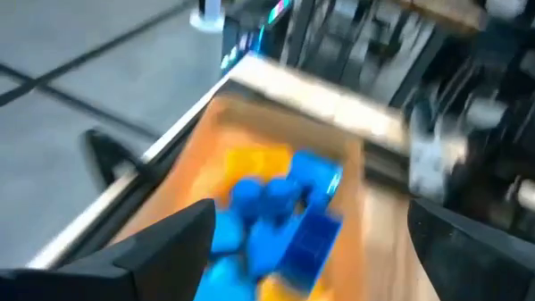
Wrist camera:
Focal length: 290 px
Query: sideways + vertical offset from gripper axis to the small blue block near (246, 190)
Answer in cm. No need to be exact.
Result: 5cm to the left, 6cm down
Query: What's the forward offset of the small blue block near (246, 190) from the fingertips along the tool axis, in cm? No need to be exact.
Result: 15cm
